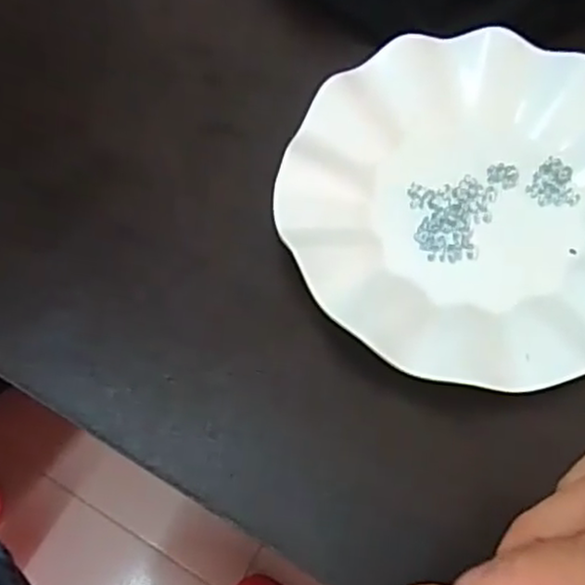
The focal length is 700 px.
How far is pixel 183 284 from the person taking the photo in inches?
13.51

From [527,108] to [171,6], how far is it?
8.27 inches

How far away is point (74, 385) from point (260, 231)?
0.367 feet

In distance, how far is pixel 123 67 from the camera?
388 millimetres

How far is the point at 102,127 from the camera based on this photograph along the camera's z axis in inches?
14.84

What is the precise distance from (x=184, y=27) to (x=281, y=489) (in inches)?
10.21

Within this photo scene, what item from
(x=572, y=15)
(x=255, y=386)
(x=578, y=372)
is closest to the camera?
(x=578, y=372)

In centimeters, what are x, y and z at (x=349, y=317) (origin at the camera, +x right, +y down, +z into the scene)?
(2.6, 1.1, 31.3)

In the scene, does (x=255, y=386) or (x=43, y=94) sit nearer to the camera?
(x=255, y=386)

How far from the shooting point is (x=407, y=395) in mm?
322

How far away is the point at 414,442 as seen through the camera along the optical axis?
31.6 cm

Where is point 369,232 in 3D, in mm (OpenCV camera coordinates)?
(37, -29, 339)

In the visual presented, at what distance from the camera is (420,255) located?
1.105 feet

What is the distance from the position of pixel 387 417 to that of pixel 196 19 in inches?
9.78

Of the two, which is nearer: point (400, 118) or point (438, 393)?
point (438, 393)

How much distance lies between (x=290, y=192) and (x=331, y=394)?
97 millimetres

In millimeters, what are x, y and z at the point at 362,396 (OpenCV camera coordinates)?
(32, 47, 322)

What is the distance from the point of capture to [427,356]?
30.7 cm

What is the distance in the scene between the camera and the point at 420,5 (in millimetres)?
372

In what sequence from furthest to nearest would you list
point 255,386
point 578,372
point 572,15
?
point 572,15 > point 255,386 > point 578,372

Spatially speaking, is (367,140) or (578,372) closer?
(578,372)

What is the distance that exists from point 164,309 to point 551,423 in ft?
0.606

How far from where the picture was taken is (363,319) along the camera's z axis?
0.314 metres
